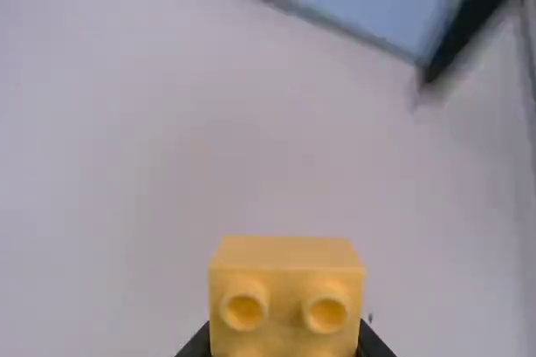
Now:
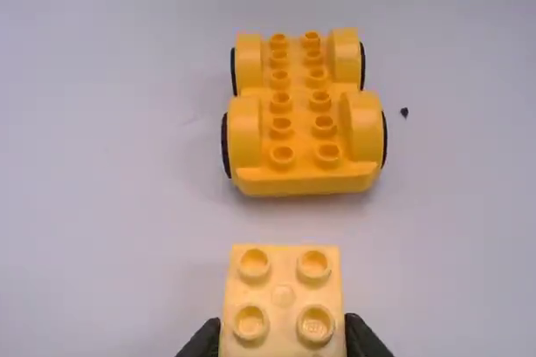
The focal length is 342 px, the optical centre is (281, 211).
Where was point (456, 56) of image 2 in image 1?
[411, 260]
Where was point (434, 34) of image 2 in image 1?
[405, 234]
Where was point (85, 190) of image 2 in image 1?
[181, 330]
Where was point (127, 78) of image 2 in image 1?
[203, 226]
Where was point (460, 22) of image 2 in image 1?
[423, 226]
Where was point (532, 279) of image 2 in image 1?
out of view
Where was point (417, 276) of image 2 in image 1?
out of view
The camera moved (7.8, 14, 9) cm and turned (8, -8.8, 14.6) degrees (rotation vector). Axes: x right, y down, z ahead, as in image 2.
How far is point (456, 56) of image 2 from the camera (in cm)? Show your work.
Match in image 1: (411, 260)
Lens distortion: small
Corrected for the turn = (411, 260) rotated by (-8, 8.8, -14.6) degrees = (495, 270)
Shift in y = 270 - 56 = 214 px
Pixels from centre = 270 - 211 = 59 px
Depth = (focal length · move down - pixels from centre · move ahead) / shift = (342 · 14 - 59 · 9) / 214 = (4788 - 531) / 214 = 4257 / 214 = 19.9 cm
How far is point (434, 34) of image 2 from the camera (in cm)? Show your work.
Match in image 1: (405, 234)
Lens distortion: small
Corrected for the turn = (405, 234) rotated by (-8, 8.8, -14.6) degrees = (479, 244)
Shift in y = 244 - 34 = 210 px
Pixels from centre = 244 - 211 = 33 px
Depth = (focal length · move down - pixels from centre · move ahead) / shift = (342 · 14 - 33 · 9) / 210 = (4788 - 297) / 210 = 4491 / 210 = 21.4 cm
